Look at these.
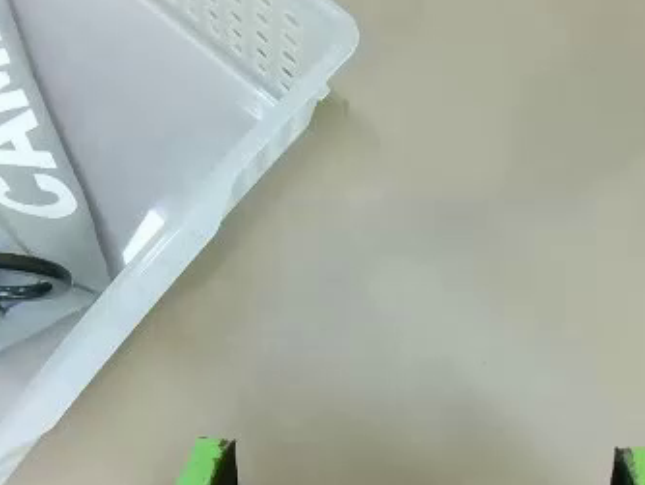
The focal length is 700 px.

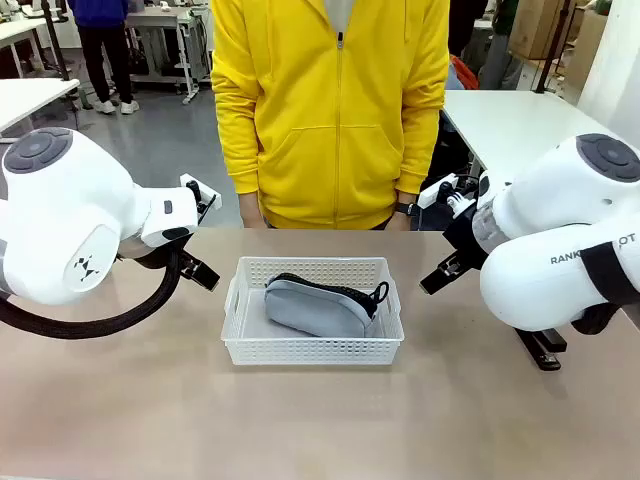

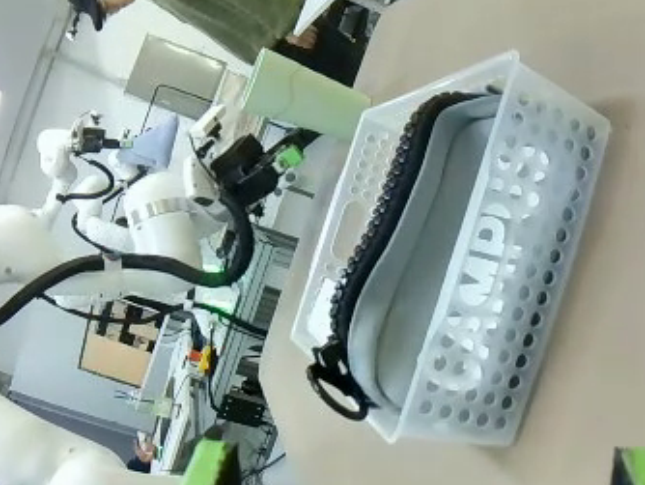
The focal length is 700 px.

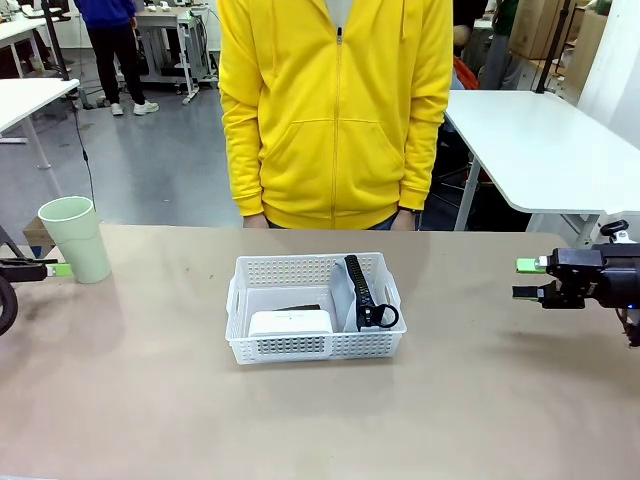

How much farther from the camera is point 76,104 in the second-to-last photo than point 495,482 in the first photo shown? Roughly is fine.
5013 millimetres
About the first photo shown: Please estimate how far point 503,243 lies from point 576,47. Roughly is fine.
96 millimetres
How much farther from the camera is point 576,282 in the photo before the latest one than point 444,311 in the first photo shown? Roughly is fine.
96 millimetres
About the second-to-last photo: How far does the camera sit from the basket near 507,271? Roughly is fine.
360 millimetres
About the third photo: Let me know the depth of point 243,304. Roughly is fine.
2312 millimetres
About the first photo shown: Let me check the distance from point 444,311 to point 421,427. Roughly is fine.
45 millimetres
